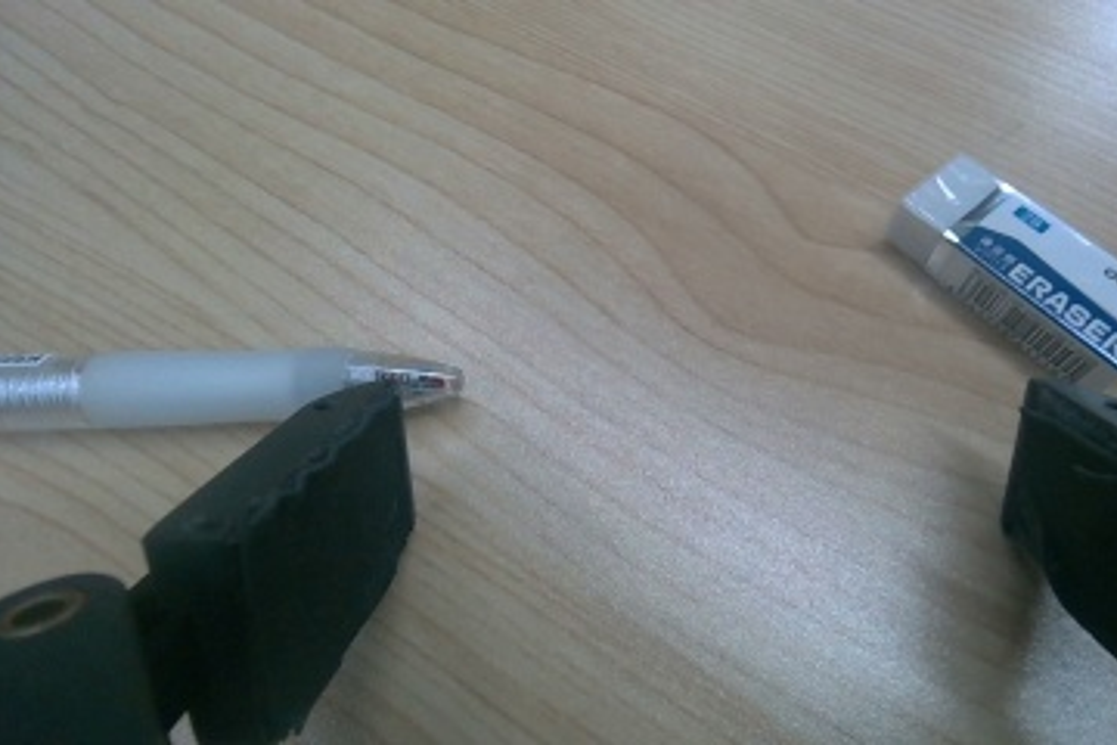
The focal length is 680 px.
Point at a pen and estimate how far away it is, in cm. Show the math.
Location: (116, 389)
Edges: (225, 353), (226, 421)
Apparent span = √((226 - 225)² + (421 - 353)²) = 68 px
Physical span ≈ 1.1 cm
Depth = focal length · physical span / apparent span = 680 · 1.1 / 68 = 11.0 cm
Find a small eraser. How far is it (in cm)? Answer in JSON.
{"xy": [1075, 305], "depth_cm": 10.6}
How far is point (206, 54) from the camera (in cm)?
14.9
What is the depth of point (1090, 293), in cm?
10.6
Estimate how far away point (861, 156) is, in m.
0.133
